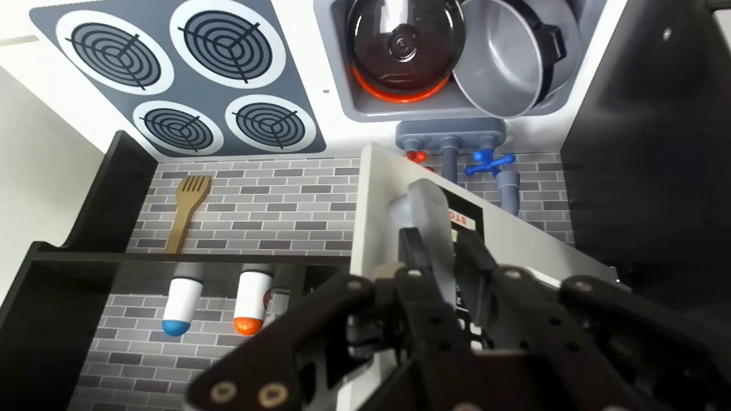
> distance from camera to the spot at pixel (250, 152)?
23.5 inches
> Is the spot at pixel (601, 193) in excess of 6 inches from the lens? Yes or no?
Yes
> does the spot at pixel (583, 242) sit further than 43 inches away from the lens
Yes or no?
No
> When you look at this photo, can you tell me which of the two, the spot at pixel (575, 41) or the spot at pixel (285, 37), is positioned farther away from the camera that took it?
The spot at pixel (285, 37)
> Need depth of the spot at pixel (420, 31) from the camera.
16.0 inches
> Is the gap between the camera and the spot at pixel (693, 331) smaller than 1.8 inches? Yes or no?
No
> In the actual world, the spot at pixel (420, 31) is how far from the spot at pixel (250, 152)?
11.9 inches
